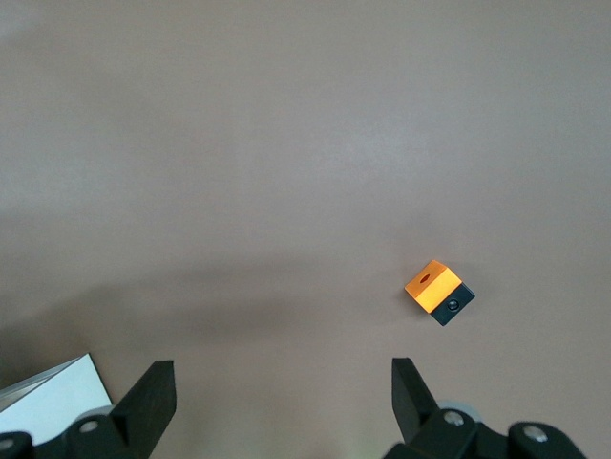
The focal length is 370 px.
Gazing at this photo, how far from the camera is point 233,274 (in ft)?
2.17

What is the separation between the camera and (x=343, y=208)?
25.33 inches

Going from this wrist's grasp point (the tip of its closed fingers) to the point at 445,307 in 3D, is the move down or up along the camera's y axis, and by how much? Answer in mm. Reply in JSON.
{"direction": "down", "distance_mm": 60}

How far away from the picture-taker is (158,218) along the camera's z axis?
654 millimetres

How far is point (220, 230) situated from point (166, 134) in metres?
0.19

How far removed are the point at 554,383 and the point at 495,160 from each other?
0.42 metres

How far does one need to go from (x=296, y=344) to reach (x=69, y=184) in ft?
1.63

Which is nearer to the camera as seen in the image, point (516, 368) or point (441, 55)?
point (441, 55)

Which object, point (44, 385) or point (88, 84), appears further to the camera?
point (88, 84)

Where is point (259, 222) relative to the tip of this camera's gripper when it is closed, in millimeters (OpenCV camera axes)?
(-75, -75, 486)

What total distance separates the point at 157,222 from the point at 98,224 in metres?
0.11

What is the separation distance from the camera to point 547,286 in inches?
25.44

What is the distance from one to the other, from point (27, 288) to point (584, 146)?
101.7cm

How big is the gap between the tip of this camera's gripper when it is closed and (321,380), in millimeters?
557

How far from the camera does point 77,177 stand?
0.65m

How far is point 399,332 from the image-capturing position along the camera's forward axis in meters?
0.66

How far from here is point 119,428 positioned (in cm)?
11.1

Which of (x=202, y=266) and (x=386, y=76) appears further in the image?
(x=202, y=266)

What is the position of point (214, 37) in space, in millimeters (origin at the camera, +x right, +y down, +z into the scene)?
(-158, -325, 618)

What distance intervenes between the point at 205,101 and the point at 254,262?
289mm

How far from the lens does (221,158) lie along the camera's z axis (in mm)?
640

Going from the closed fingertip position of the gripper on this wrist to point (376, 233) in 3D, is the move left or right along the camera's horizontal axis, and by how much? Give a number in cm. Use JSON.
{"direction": "right", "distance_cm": 13.1}

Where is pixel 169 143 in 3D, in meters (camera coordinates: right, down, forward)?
(-0.241, -0.151, 0.640)

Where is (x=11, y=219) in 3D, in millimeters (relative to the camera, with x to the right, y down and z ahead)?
(-535, -21, 661)

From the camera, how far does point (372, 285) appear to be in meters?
0.66
